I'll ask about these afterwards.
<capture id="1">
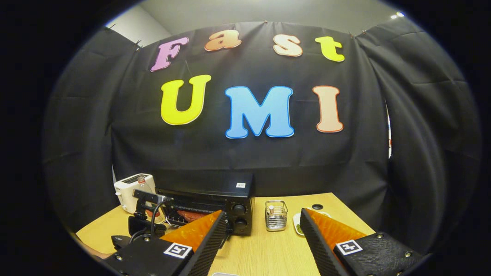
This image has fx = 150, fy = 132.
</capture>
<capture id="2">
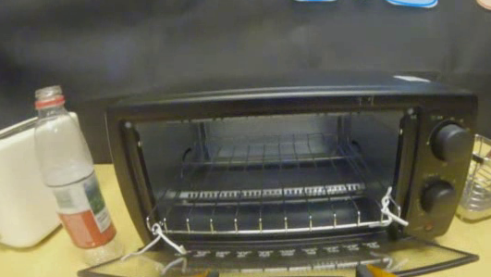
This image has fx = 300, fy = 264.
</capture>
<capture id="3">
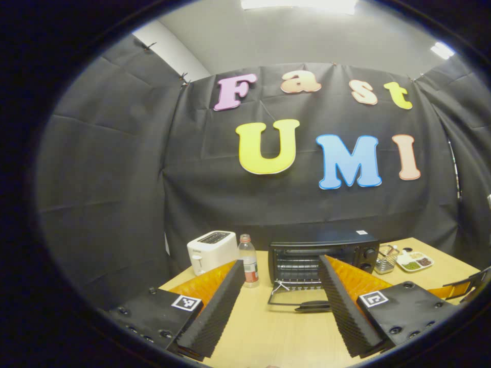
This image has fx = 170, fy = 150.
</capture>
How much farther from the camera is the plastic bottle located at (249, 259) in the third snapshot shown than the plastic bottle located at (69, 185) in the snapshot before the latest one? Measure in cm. 19.8 centimetres
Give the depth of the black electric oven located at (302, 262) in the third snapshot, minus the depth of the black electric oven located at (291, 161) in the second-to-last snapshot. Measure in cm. 7.9 centimetres
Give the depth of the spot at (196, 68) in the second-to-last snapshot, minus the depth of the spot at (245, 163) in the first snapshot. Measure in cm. -17.1 centimetres
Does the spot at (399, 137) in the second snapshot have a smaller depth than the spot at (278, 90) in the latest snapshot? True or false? true
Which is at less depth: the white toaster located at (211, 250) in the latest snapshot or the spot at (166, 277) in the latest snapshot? the white toaster located at (211, 250) in the latest snapshot
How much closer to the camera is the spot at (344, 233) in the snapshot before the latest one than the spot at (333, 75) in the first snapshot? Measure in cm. 41.8 centimetres
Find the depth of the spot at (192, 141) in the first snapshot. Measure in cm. about 79.0 centimetres
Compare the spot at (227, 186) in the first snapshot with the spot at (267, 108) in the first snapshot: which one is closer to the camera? the spot at (227, 186) in the first snapshot
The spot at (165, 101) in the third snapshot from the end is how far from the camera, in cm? about 80.8 centimetres
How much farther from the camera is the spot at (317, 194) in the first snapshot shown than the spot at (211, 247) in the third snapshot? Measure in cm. 15.8 centimetres
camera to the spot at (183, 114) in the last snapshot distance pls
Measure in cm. about 100.1 centimetres
